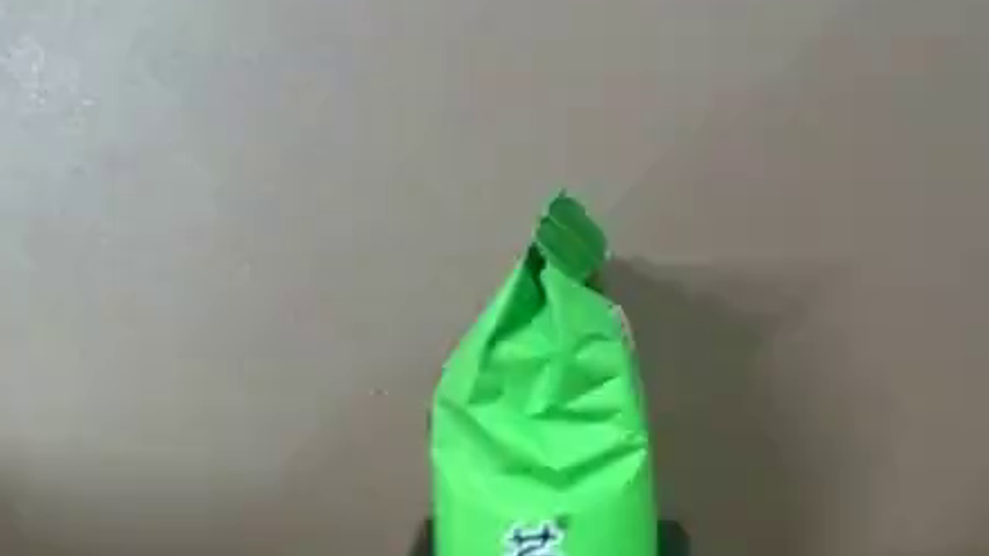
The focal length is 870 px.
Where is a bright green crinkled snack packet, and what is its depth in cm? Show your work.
Position in the image: (546, 519)
Endpoints: (432, 495), (650, 490)
Span in the image = √((650 − 432)² + (495 − 490)²) = 218 px
Real span ≈ 3.1 cm
Depth = focal length × real span / span in the image = 870 × 3.1 / 218 = 12.4 cm
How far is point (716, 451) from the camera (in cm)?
17.7
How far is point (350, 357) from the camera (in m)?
0.18
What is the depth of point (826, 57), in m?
0.18
